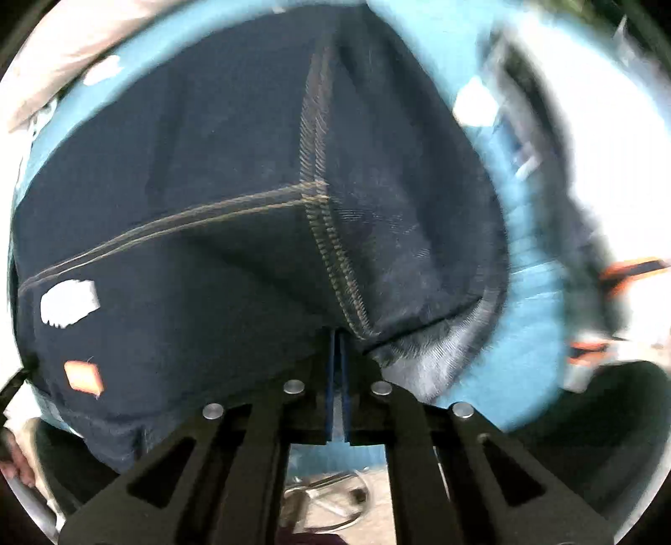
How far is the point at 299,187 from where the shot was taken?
0.109 meters

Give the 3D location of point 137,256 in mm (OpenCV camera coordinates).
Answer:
(-113, -10, 115)

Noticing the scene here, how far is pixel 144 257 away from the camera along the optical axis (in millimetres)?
116

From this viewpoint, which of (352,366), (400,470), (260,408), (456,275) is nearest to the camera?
(400,470)

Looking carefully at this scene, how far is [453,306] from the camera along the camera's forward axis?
139 millimetres

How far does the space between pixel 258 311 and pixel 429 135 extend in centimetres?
13.6

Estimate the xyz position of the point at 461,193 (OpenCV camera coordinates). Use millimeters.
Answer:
(72, -46, 131)

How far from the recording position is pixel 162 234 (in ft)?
0.373

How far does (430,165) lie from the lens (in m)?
0.128

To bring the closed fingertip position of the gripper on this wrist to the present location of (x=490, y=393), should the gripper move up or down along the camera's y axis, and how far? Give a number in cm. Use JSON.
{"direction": "down", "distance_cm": 4.3}

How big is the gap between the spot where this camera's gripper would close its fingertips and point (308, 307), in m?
0.025

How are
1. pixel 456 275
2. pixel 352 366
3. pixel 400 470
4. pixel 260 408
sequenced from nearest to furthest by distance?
pixel 400 470, pixel 260 408, pixel 352 366, pixel 456 275

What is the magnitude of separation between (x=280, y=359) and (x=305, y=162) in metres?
0.099

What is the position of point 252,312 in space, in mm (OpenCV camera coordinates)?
(-43, 20, 127)

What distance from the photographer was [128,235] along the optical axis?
112 mm

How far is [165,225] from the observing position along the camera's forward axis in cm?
11.2

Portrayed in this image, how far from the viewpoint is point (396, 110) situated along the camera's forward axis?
0.407 ft

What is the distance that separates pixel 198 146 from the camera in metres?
0.110

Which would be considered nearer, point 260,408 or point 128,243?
point 260,408

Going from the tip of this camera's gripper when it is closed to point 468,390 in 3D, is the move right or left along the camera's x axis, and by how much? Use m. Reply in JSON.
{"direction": "right", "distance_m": 0.084}

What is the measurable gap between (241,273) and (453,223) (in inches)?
4.62

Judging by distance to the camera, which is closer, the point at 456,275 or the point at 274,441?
the point at 274,441

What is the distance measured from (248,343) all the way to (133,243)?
0.089 meters

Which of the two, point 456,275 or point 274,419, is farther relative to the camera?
point 456,275

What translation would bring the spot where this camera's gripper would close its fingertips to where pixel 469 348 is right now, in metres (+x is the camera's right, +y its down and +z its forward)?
(0.082, 0.009, 0.011)

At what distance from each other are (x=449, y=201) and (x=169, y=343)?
0.591ft
